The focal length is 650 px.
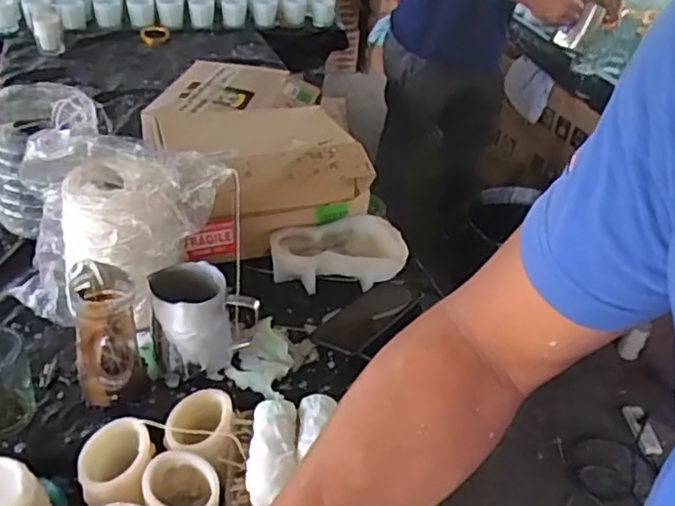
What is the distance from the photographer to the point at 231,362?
2.430 feet

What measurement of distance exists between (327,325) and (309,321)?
2.8cm

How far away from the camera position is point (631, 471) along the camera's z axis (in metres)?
1.533

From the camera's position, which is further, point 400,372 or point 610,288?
point 400,372

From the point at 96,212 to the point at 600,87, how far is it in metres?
1.503

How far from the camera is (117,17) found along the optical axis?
4.906 feet

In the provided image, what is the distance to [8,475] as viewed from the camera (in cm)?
55.6

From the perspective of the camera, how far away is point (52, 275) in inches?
29.19

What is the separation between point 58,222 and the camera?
2.253 feet

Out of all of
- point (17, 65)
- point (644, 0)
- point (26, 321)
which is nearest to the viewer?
point (26, 321)

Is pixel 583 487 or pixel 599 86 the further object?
pixel 599 86

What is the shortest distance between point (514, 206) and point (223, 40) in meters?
0.916

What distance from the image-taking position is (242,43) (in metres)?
1.542

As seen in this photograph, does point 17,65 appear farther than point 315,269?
Yes

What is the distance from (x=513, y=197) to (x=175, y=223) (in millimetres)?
1384

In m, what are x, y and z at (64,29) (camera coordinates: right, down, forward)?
(-0.586, -0.480, 1.387)

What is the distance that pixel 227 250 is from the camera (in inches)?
34.57

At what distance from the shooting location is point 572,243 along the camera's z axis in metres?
0.327

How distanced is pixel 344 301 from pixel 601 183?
61.3cm

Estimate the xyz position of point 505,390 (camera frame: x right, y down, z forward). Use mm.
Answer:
(108, 88, 413)

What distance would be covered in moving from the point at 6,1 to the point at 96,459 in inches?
47.46

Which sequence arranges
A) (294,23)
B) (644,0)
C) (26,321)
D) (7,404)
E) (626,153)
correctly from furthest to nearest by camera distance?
(644,0)
(294,23)
(26,321)
(7,404)
(626,153)

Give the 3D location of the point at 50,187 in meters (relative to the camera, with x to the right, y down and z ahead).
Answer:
(-0.303, -0.069, 0.680)
